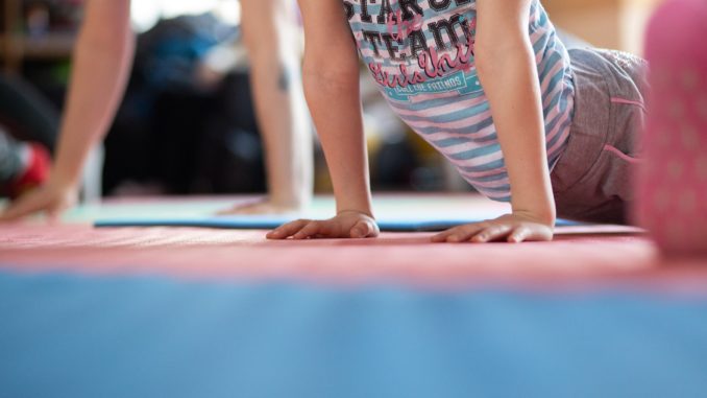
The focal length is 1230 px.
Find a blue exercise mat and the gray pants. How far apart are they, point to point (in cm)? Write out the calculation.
Blue exercise mat: at (277, 220), depth ≈ 156.7 cm
Gray pants: at (602, 138), depth ≈ 143.7 cm
Offset in the image plane ≈ 39.9 cm
Depth offset = 156.7 − 143.7 = 13.0 cm
Distance = √(offset in the image plane² + depth offset²) = √(39.9² + 13.0²) = 42.0 cm
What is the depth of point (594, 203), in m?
1.501
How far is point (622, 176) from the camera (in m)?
1.441
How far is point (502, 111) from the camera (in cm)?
123.0
